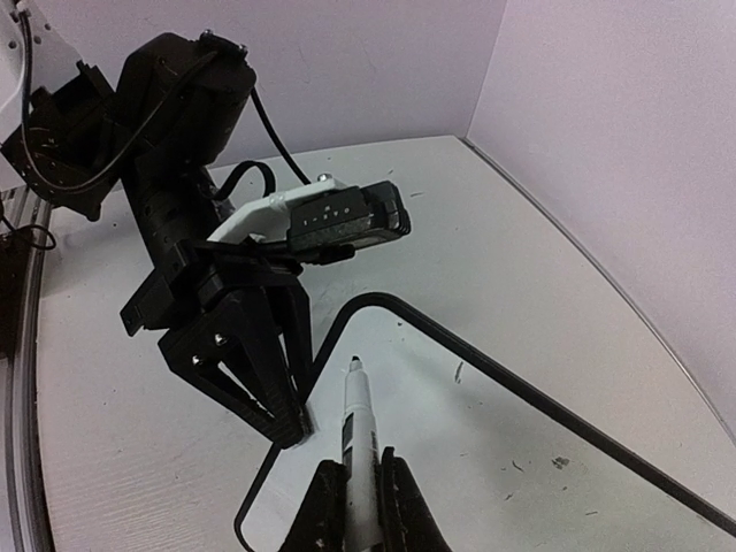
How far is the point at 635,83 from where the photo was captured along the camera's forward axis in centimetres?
41.2

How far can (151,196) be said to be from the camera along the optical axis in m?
0.198

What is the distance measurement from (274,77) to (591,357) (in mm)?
553

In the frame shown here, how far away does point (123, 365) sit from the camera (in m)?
0.318

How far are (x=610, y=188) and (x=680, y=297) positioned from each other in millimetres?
193

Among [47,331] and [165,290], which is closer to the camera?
[165,290]

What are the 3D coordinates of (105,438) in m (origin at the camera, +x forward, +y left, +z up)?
(0.269, 0.215, -0.136)

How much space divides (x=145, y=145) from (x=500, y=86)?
661 mm

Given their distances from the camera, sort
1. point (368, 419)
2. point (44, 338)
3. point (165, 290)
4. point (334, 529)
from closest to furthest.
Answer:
point (334, 529) < point (368, 419) < point (165, 290) < point (44, 338)

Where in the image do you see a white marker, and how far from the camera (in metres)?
(360, 426), 0.099 metres

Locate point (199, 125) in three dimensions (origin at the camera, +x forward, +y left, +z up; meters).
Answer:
(0.174, 0.078, 0.074)

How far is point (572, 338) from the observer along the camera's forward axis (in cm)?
42.0

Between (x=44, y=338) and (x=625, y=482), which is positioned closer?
(x=625, y=482)

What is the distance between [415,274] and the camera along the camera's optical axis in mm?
453

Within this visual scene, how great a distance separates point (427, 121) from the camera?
688 mm

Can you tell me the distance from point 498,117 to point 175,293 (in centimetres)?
69.1

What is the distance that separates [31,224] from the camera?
393mm

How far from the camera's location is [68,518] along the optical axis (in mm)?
216
